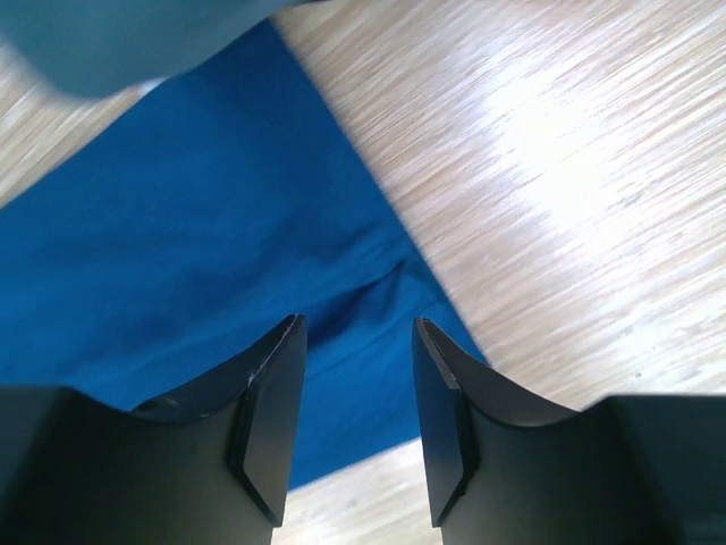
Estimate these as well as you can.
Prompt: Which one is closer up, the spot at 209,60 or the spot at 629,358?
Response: spot at 209,60

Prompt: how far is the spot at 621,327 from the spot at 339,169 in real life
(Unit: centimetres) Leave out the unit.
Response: 17.7

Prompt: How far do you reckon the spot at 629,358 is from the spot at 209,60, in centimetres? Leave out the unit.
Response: 26.7

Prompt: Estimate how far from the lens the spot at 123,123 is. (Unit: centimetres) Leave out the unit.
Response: 19.6

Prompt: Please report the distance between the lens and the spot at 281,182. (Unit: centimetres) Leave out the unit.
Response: 20.6

